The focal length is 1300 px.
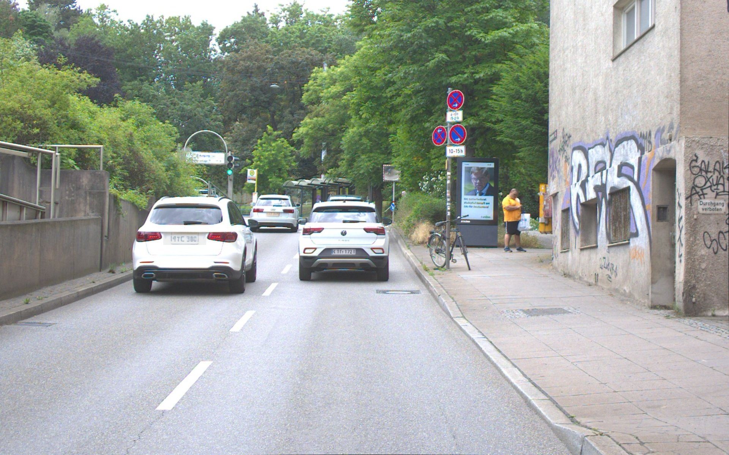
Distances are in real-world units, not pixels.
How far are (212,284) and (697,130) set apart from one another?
8.49 meters

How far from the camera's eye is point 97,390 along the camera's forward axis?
35.3 ft

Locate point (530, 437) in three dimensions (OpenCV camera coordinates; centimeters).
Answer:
(113, 144, 875)

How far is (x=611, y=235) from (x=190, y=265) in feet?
22.0

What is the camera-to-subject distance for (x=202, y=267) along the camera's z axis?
20.7 meters

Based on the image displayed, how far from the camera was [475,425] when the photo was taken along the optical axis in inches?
363

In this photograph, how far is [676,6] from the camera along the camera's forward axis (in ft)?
55.7

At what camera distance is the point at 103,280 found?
22.3 metres

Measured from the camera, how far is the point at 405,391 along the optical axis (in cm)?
1079

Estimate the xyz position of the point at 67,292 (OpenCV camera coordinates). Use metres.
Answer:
(-4.46, 1.05, 19.72)

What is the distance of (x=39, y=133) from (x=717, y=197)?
46.9 ft

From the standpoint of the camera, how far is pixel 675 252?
56.7 feet

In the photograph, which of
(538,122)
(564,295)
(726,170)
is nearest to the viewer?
(726,170)

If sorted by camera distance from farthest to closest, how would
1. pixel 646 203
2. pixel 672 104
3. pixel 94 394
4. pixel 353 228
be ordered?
pixel 353 228
pixel 646 203
pixel 672 104
pixel 94 394

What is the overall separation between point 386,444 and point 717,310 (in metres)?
8.25

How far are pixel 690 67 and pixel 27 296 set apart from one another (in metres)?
9.54

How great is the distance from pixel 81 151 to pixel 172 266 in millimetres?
6089

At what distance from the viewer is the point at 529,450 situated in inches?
327

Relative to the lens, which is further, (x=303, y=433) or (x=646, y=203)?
(x=646, y=203)

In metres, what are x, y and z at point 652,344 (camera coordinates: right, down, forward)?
(2.96, 1.23, 13.27)

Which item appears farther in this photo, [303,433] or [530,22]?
[530,22]

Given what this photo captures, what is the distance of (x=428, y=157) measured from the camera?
184 ft

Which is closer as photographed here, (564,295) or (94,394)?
(94,394)
